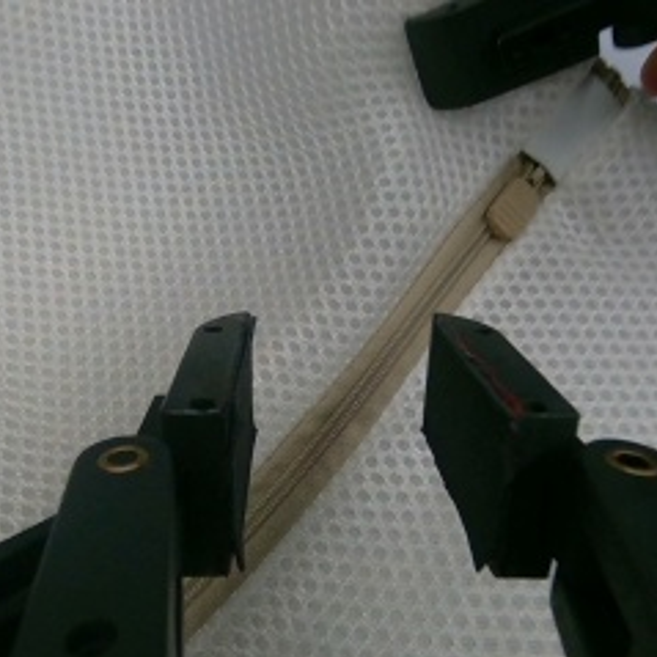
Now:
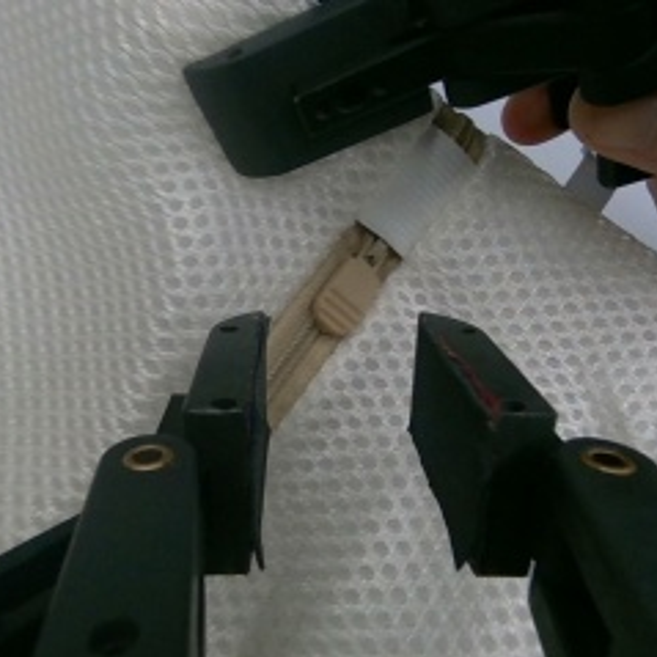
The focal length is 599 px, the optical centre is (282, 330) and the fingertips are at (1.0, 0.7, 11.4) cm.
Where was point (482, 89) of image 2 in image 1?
[644, 30]
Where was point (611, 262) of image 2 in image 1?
out of view
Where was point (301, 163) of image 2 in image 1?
[484, 98]
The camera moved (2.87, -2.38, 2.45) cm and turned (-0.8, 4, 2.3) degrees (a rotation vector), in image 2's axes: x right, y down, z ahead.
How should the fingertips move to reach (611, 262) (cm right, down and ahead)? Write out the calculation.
Match in image 1: out of view, so can't triangulate
Depth by eye ≈ 14.8 cm
Right of the camera = (x - centre x) · depth / focal length = (611 - 282) · 14.8 / 599 = 8.1 cm
Down from the camera = (y - centre y) · depth / focal length = (262 - 330) · 14.8 / 599 = -1.7 cm
Offset = (right, down, depth) - fingertips = (8.1, -1.7, 14.8) - (1.0, 0.7, 11.4) = (7.1, -2.4, 3.4) cm
Between the fingers? no
